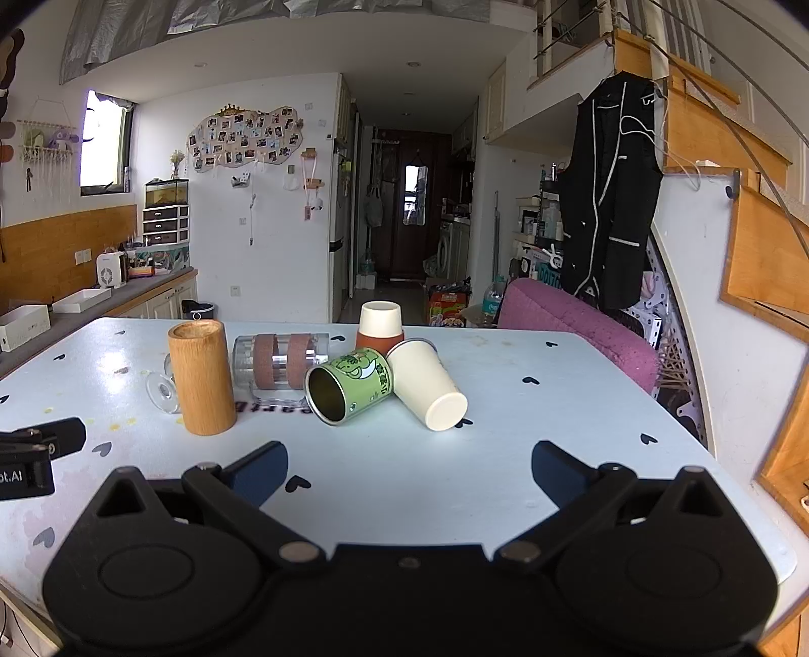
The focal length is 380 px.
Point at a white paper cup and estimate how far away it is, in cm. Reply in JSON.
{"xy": [426, 384], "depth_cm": 42.7}
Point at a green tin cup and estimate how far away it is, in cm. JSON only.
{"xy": [348, 386], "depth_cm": 40.4}
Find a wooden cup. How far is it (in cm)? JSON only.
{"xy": [201, 377], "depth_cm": 35.5}
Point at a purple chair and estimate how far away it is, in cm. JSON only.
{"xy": [577, 324], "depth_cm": 86.4}
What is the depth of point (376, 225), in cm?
404.1
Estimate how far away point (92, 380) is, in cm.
44.8
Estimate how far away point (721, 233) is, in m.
0.50
